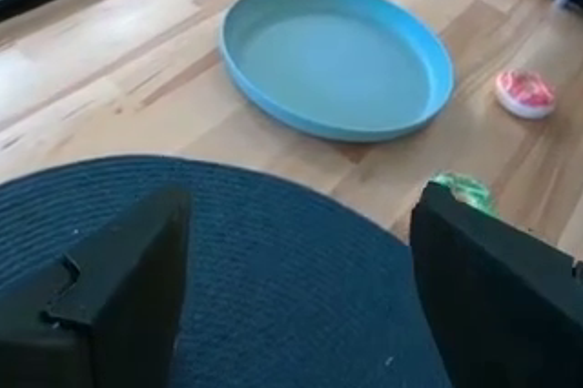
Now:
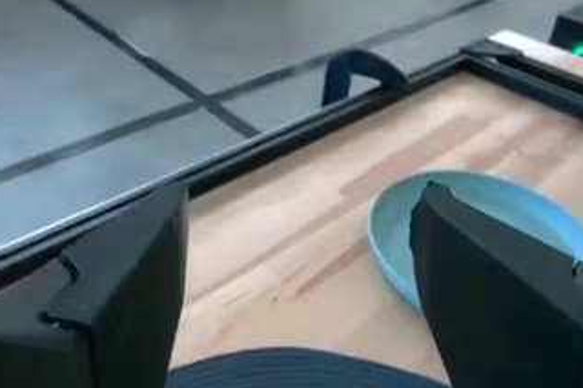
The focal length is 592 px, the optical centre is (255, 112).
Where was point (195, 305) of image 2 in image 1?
[31, 118]
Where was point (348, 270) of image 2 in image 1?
[199, 80]
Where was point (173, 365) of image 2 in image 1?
[6, 179]
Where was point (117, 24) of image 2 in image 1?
out of view
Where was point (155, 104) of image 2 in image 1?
out of view
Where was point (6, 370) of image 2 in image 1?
on the gripper
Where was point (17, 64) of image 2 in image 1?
out of view
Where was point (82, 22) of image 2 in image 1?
out of view
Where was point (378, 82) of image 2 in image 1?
out of view
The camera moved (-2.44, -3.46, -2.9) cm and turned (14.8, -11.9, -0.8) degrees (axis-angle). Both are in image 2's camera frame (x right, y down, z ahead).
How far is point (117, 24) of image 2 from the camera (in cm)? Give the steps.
In image 1: out of view, so can't triangulate
Depth by eye ≈ 335.4 cm
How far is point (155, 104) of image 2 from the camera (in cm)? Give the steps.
In image 1: out of view, so can't triangulate
Depth by eye ≈ 259.3 cm
